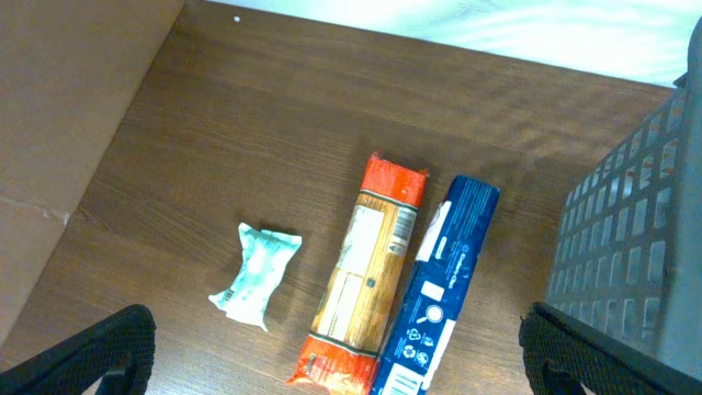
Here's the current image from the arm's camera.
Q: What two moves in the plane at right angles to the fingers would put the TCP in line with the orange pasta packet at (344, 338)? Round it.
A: left 0.01 m, down 0.25 m
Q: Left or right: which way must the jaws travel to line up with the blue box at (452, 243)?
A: right
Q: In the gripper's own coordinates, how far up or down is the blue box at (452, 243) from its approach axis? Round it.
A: down 0.14 m
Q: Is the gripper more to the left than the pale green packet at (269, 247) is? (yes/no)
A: no
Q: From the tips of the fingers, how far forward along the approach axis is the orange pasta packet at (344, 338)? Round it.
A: 0.22 m
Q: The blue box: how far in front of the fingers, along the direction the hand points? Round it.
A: 0.26 m
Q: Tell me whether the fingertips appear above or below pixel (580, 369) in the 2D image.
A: above
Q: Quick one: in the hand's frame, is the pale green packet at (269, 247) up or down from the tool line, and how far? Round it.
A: down 0.18 m
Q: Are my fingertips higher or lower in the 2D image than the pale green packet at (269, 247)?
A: lower
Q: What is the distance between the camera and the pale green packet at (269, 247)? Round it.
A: 0.45 m
